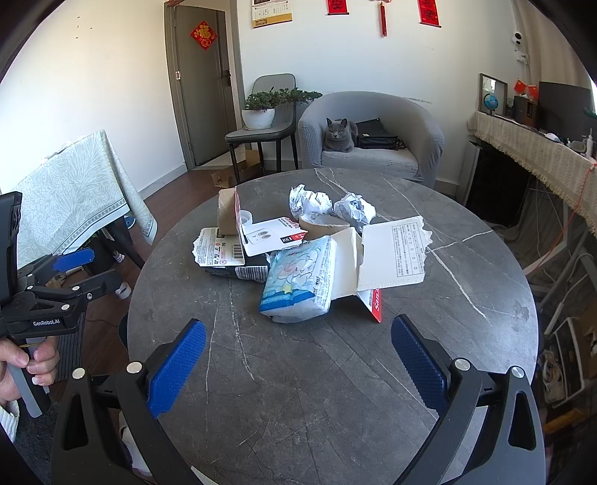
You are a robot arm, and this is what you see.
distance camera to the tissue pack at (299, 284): 17.0 cm
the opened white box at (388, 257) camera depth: 16.0 cm
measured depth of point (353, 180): 38.4 cm
